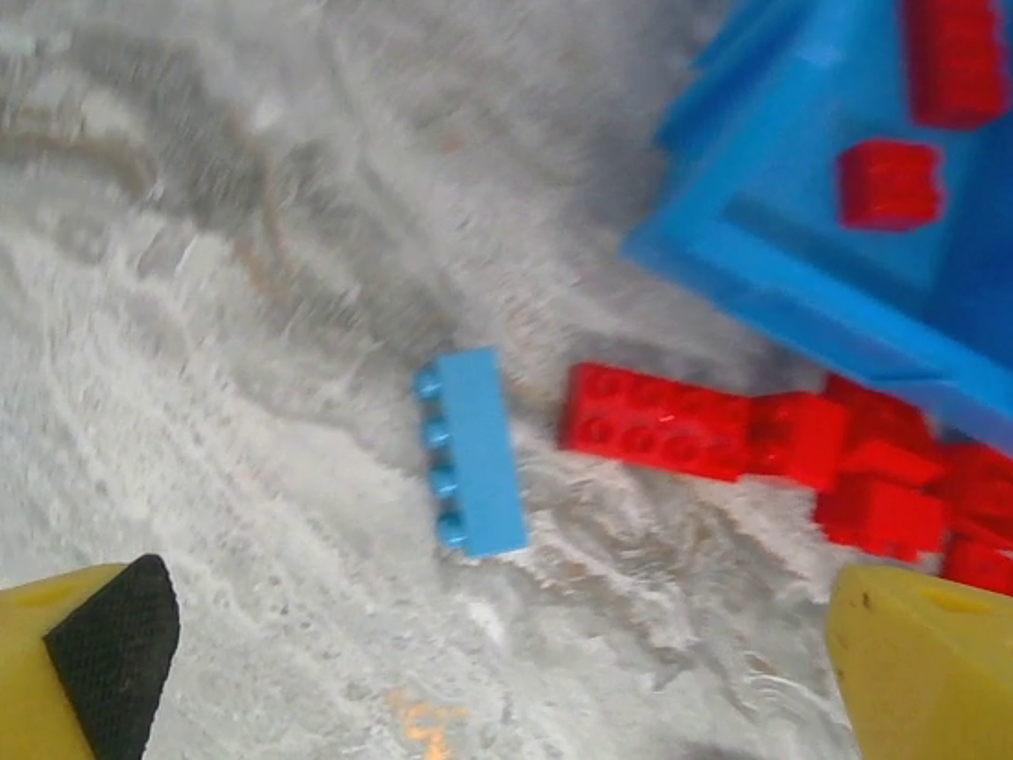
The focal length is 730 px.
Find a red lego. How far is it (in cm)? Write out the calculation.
Pixel: (636, 418)
Opposite edges: (567, 402), (745, 444)
Span in pixels = √((745 - 567)² + (444 - 402)²) = 183 px
True span ≈ 6.6 cm
Distance from the camera = focal length · true span / span in pixels = 730 · 6.6 / 183 = 26.3 cm
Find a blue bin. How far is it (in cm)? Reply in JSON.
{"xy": [941, 313], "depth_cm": 29.4}
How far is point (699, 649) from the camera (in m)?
0.264
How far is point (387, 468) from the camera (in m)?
0.251
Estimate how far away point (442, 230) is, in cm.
26.8
